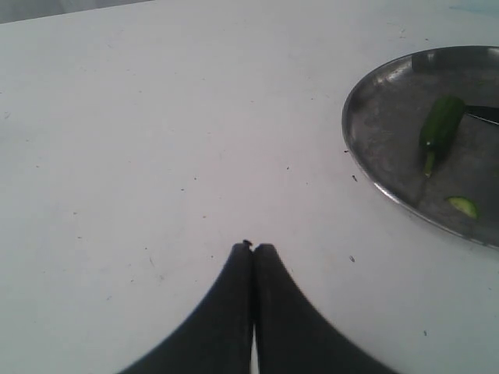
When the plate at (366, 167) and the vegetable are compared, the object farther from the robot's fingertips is the vegetable.
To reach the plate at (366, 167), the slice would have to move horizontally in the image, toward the left.
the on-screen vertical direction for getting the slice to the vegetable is up
